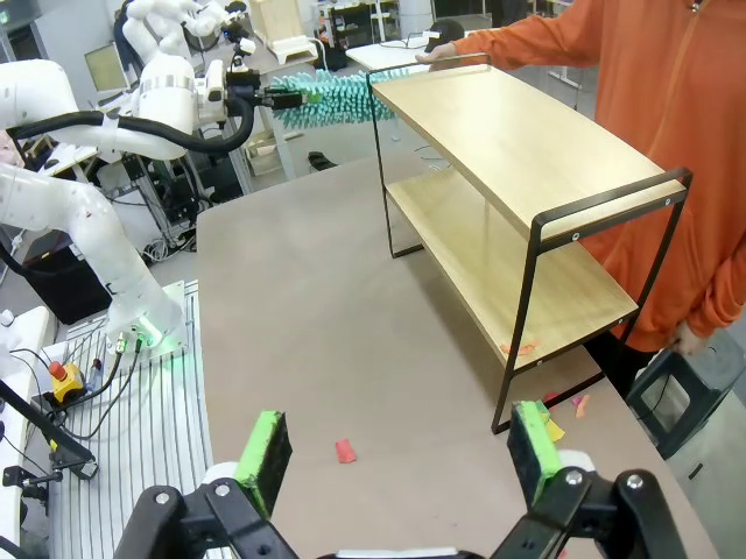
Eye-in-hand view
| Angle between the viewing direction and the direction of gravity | 45 deg |
